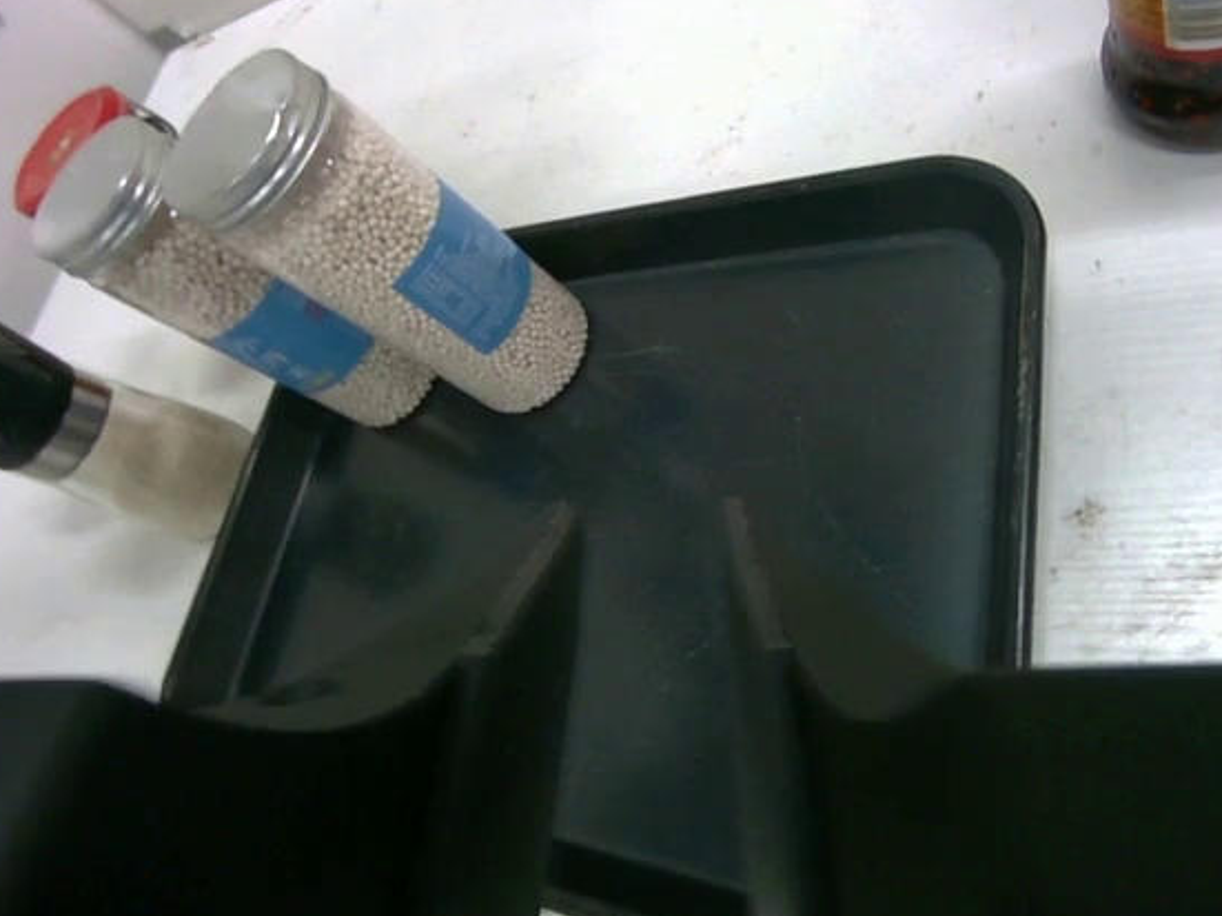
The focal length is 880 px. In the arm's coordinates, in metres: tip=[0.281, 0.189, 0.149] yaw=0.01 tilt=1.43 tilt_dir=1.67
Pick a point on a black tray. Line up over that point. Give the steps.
Black tray: pixel (1030, 378)
Going straight down, the gripper lands at: (889, 675)
Offset right in the picture ≈ 0.057 m
Offset up in the picture ≈ 0.066 m
Picture right, in the arm's axes = (cos(yaw), sin(yaw)) = (cos(0.01), sin(0.01)) = (1.000, 0.010)
Picture up, in the arm's axes = (-sin(yaw), cos(yaw)) = (-0.010, 1.000)
Move = offset right × picture right + offset up × picture up = 0.057 × (1.000, 0.010) + 0.066 × (-0.010, 1.000) = (0.056, 0.067) m
Target = tip + move = (0.281, 0.189) + (0.056, 0.067) = (0.337, 0.256) m
Distance to move = √(0.056² + 0.067²) = 0.087 m
Lined up before moving (within 0.02 m)? 0.087 ≥ 0.02, so no
